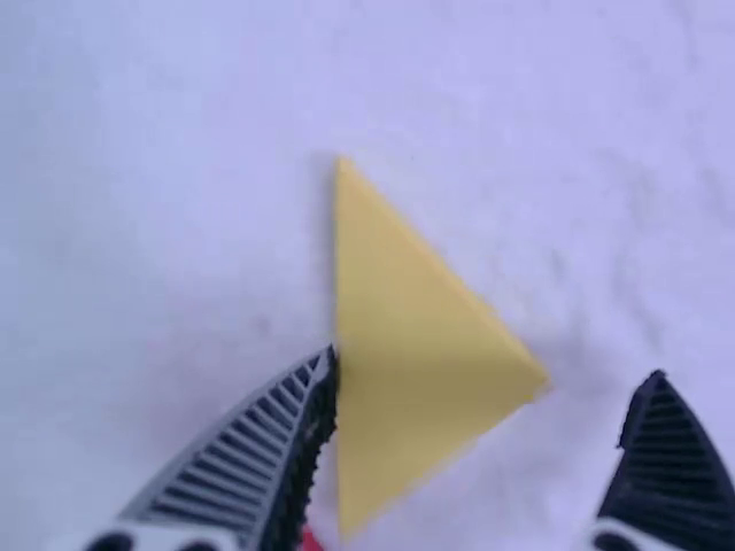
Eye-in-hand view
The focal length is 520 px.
Estimate depth: the yellow triangle @ (409, 332). Give it in inches. Leave out the unit. 4.6
Does the gap between the lens and the spot at pixel (649, 90) exceed 2 in? yes
From this vantage point, how far off is the spot at pixel (333, 266) in inches? Leave out the unit. 4.7
Depth estimate for the spot at pixel (128, 86), please. Give it in inches. Leave out the unit. 4.4
Check: the spot at pixel (575, 504) nearer than 7.3 in to camera? yes
